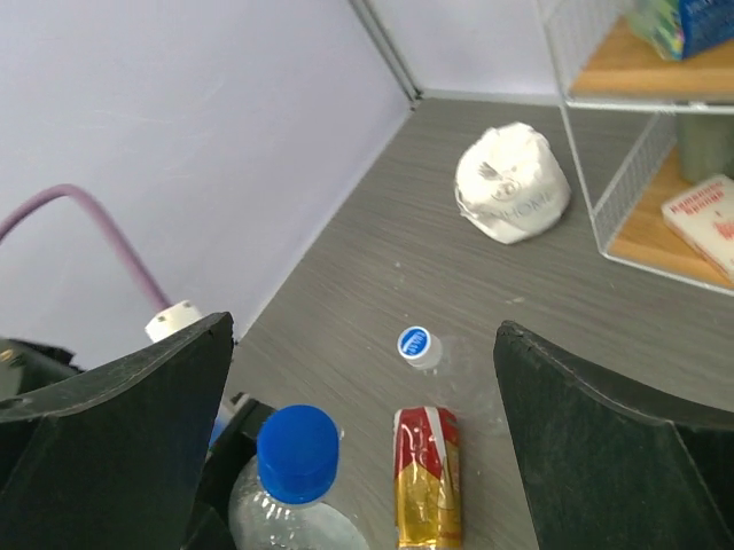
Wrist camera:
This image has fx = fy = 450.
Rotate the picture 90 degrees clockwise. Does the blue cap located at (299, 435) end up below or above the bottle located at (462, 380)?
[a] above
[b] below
[a]
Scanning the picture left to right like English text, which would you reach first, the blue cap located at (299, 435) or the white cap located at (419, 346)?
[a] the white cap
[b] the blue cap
[b]
